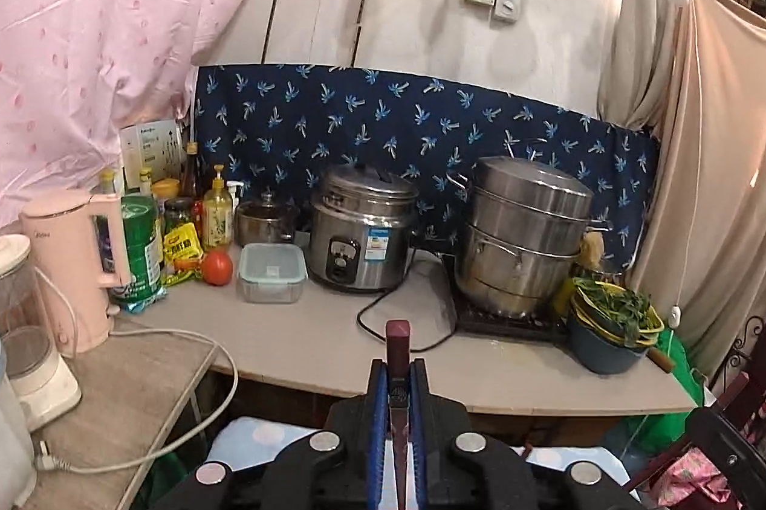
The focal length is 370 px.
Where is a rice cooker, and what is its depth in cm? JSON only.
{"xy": [365, 211], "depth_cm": 78.9}
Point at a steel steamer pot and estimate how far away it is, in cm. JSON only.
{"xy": [526, 217], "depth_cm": 69.7}
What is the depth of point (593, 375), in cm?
72.3
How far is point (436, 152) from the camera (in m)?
1.00
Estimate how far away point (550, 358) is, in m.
0.77
